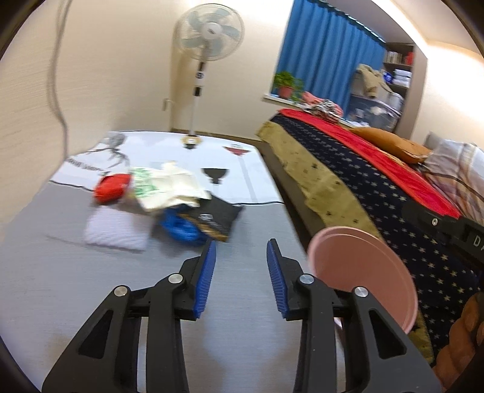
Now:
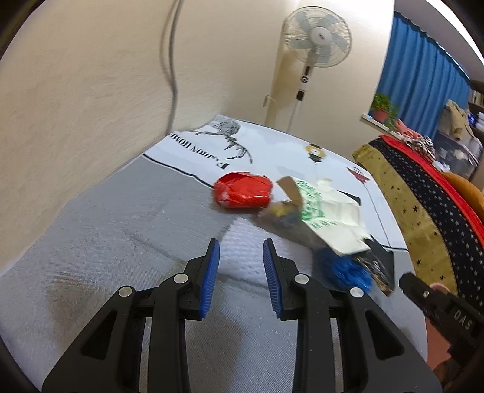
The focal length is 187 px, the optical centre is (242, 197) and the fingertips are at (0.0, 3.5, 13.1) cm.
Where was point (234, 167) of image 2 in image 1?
[113, 172]
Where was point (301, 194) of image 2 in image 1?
[133, 177]
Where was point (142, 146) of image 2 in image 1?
[48, 174]
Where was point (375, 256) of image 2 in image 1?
[208, 210]
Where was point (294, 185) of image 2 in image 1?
[131, 172]
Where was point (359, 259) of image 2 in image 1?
[184, 214]
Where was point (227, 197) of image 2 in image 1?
[96, 194]
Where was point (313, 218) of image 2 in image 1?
[146, 192]
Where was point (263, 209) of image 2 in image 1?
[122, 197]
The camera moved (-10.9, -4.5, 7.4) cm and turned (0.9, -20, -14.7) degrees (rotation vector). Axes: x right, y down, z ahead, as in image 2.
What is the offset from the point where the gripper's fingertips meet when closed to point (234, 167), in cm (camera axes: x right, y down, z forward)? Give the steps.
In image 1: (113, 172)
Lens distortion: too large to triangulate
Depth by eye ≈ 31.2 cm
Right of the camera ≈ -1.2 cm
Down from the camera ≈ -5.2 cm
From the fingertips = (right, down, depth) − fingertips = (-1.2, -5.2, 31.2) − (0.0, 3.5, 13.1) = (-1.2, -8.7, 18.1) cm
Would closing now pinch that exact spot? no
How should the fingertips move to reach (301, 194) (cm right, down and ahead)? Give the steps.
In image 1: (133, 177)
Lens distortion: too large to triangulate
Depth by eye ≈ 17.9 cm
Right of the camera ≈ 5.9 cm
Down from the camera ≈ -0.3 cm
From the fingertips = (right, down, depth) − fingertips = (5.9, -0.3, 17.9) − (0.0, 3.5, 13.1) = (5.9, -3.8, 4.8) cm
Would closing now pinch that exact spot? no
